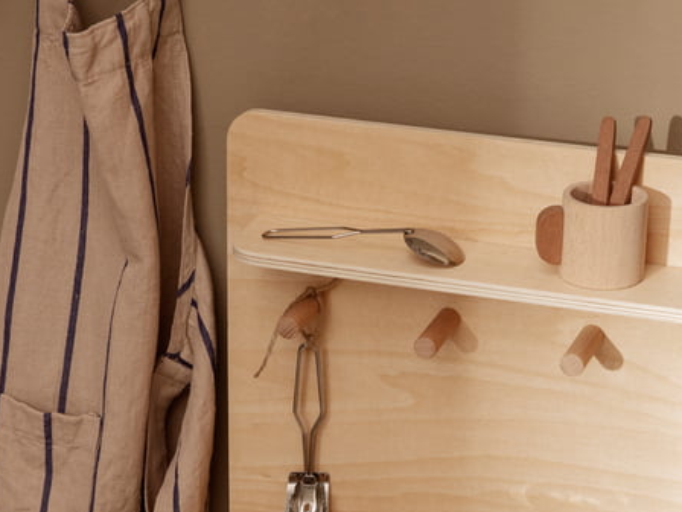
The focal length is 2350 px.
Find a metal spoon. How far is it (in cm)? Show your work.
Pixel: (410, 236)
Edges: (262, 232), (462, 250)
Apparent size = sqrt((462 - 262)^2 + (250 - 232)^2) = 201 px
True size: about 13.6 cm
Distance from the camera = focal length * true size / apparent size = 2350 * 13.6 / 201 = 159.0 cm
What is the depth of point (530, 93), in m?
1.617
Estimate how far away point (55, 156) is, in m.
1.709
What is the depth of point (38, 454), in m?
1.792
